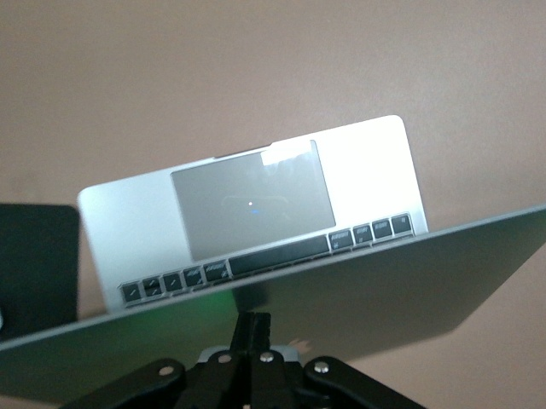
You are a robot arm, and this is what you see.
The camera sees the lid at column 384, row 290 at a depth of 0.202 meters.
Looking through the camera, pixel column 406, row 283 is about 0.201 meters away.
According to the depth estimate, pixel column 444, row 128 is 0.317 meters from the camera.
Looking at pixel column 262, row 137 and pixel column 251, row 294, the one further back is pixel column 262, row 137.
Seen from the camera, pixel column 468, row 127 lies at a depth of 0.318 meters.
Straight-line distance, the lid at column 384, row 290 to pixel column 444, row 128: 0.198 meters.
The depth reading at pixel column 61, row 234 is 0.300 meters.
